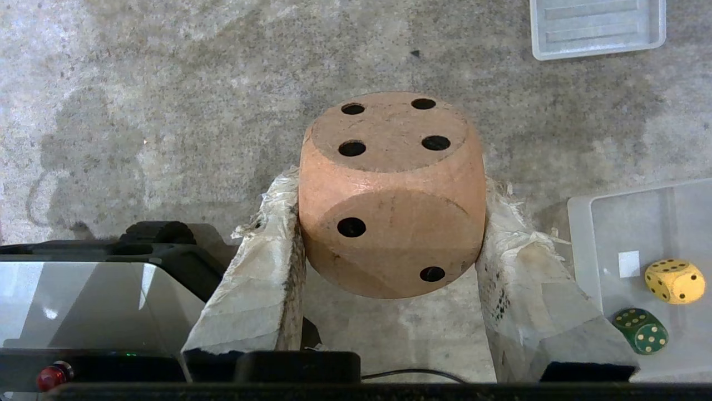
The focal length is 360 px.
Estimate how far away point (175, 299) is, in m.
0.354
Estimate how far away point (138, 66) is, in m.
0.580
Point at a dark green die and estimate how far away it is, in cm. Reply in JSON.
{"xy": [640, 332], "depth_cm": 52.7}
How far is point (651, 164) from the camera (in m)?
0.549
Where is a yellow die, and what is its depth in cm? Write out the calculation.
Position in the image: (674, 281)
Edges: (674, 259), (674, 304)
Apparent size = 304 - 259 = 45 px
Physical size ~ 6.7 cm
Depth = focal length * physical size / apparent size = 360 * 6.7 / 45 = 53.6 cm
